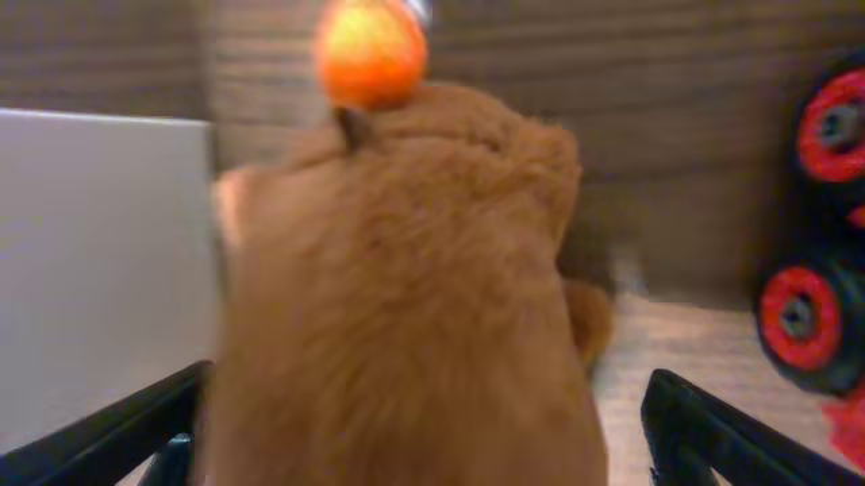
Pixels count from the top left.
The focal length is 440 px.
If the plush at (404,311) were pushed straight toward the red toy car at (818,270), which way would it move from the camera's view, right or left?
Right.
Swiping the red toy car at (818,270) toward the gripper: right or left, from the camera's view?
Left.
